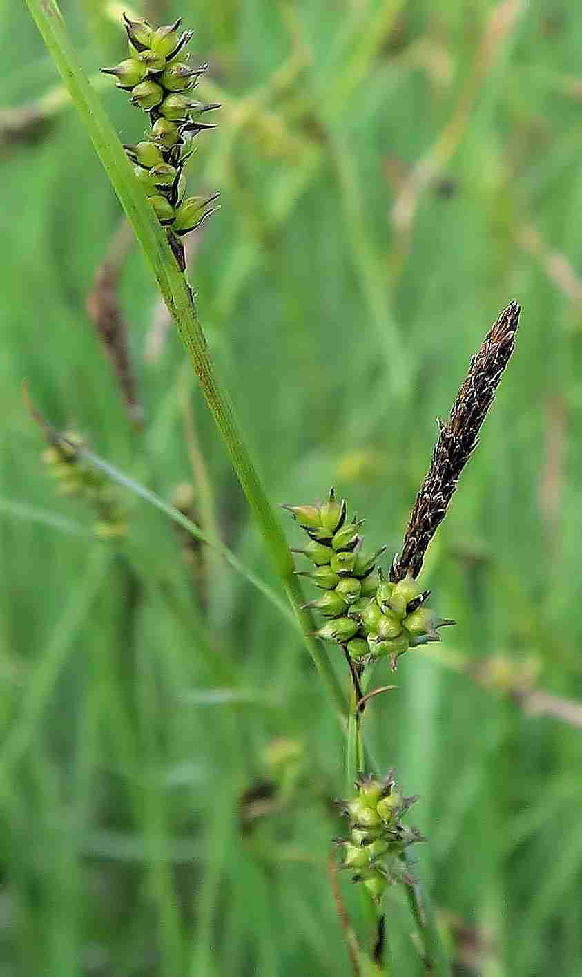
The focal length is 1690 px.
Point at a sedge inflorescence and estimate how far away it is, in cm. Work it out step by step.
Position in the image: (168, 124)
Edges: (146, 21), (183, 267)
Size in pixels = √((183 - 146)² + (267 - 21)²) = 249 px
True size ≈ 1.8 cm
Distance from the camera = focal length · true size / size in pixels = 1690 · 1.8 / 249 = 12.2 cm
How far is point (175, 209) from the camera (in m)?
0.125
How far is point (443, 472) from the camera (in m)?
0.126
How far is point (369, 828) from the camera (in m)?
0.138
